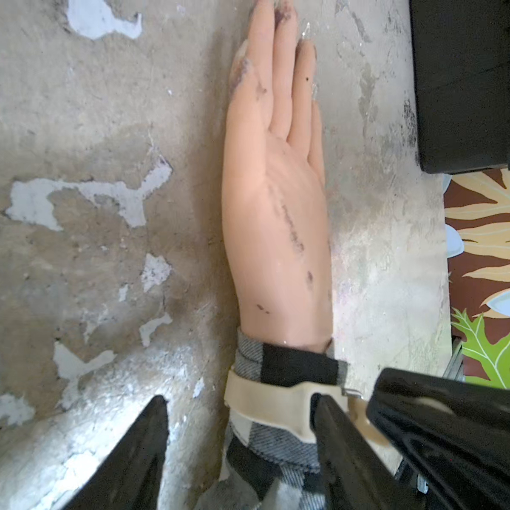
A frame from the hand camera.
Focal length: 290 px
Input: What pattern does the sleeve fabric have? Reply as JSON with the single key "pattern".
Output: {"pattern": "plaid"}
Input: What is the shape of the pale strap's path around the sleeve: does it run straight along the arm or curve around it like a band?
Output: It curves around the arm like a band.
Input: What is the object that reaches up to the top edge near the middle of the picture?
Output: It is a mannequin-like artificial hand.
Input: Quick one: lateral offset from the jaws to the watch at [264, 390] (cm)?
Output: 0.8 cm right.
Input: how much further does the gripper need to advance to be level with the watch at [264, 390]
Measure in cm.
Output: Approx. 2.2 cm.
